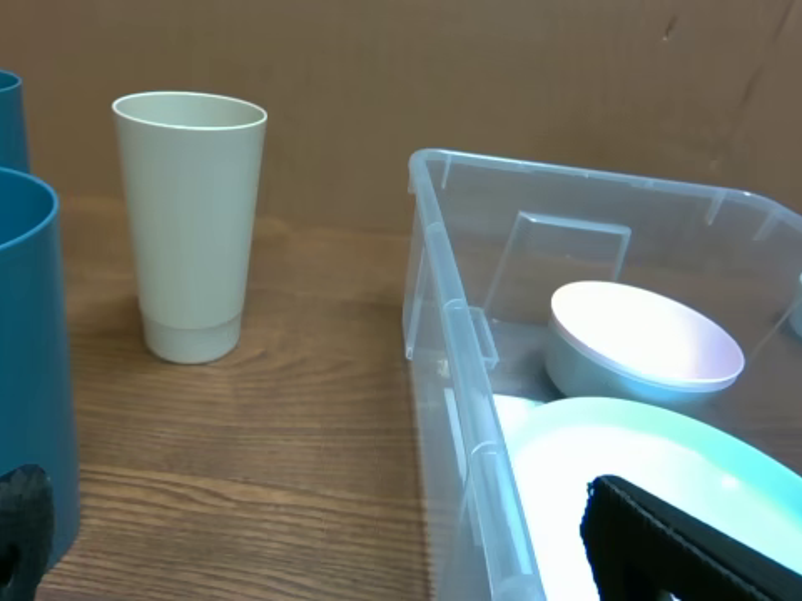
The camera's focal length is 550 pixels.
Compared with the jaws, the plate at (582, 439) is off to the right.
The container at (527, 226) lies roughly 0.380 m from the fingertips.
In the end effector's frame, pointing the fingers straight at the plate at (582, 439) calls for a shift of 0.154 m right and 0.141 m down.
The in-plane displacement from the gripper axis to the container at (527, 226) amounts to 0.161 m right and 0.062 m down.
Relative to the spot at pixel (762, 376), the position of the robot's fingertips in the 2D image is lower.
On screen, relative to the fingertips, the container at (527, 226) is higher.
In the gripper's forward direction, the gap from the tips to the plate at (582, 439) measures 0.180 m.
